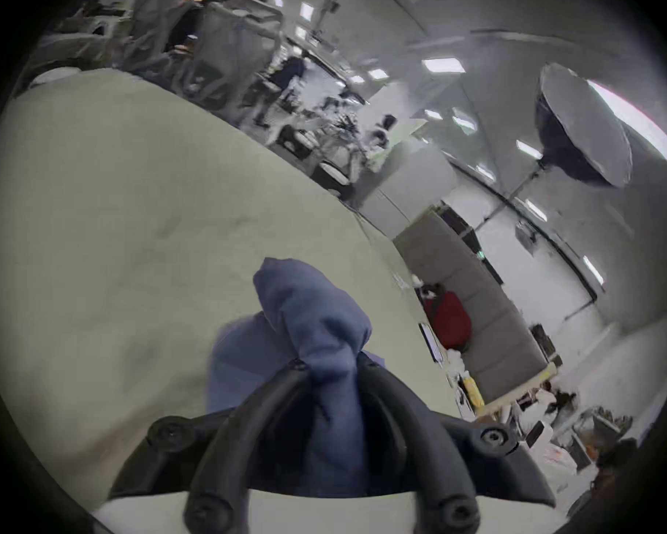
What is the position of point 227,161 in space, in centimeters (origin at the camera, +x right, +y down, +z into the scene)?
(-30.5, -30.3, 50.0)

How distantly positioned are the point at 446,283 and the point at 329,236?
671 millimetres

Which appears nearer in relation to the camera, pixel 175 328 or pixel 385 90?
pixel 175 328

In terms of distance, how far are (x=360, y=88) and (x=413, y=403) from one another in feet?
25.047

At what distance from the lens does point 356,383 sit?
88 millimetres

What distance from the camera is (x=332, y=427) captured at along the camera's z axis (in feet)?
0.235

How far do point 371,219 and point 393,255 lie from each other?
2447 millimetres

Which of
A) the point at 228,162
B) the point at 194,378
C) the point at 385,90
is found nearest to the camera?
the point at 194,378

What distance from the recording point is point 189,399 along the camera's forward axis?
143 mm

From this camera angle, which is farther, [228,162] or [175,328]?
[228,162]

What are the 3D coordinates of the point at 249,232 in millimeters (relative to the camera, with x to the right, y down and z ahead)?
(-165, -68, 385)

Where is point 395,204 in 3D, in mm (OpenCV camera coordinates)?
(1036, -1040, 3282)

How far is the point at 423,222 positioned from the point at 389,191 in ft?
7.131

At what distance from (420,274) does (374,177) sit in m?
2.771

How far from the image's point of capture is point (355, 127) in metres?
2.396

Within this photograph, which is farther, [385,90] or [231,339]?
[385,90]

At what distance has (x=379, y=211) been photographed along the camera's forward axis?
3.344m

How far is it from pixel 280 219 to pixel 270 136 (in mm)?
3580

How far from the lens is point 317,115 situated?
2.981 metres

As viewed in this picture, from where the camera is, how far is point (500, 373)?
0.595 m

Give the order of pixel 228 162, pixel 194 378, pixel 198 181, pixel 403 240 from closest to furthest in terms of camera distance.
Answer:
1. pixel 194 378
2. pixel 198 181
3. pixel 228 162
4. pixel 403 240

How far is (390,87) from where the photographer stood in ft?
13.322

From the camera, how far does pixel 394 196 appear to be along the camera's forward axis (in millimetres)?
3180
